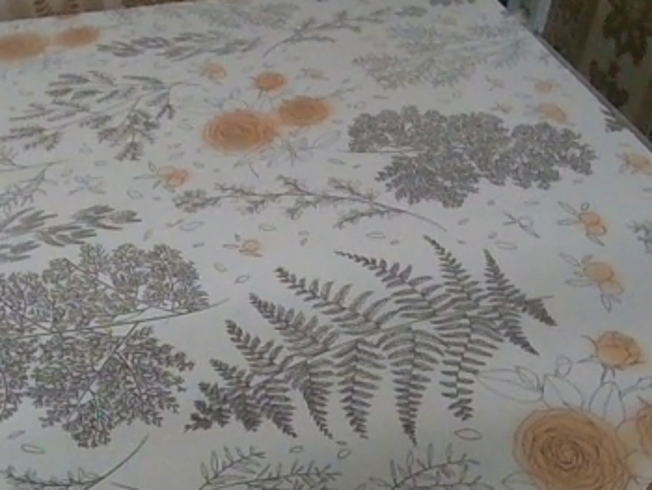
**Please estimate how far pixel 393,302 lies from pixel 580,319. Answer in inches. Just the number.**
3.1

**what depth is pixel 393,302 at
Answer in inches. Just the number.**
12.4

**In terms of distance to the camera, which is greater: pixel 529,218 or pixel 580,319?**
pixel 529,218

**What distance separates pixel 632,272 from the camera? Answer in inches. Just the number.**
13.3

**Find which of pixel 630,369 and pixel 639,163 lies farther from the camera.**
pixel 639,163

**depth of pixel 373,436
Answer in inches. Just the number.**
10.5

**Estimate how far pixel 632,272 lies from pixel 373,436 in the physical scene. Answer in inches. Just the number.**
5.9

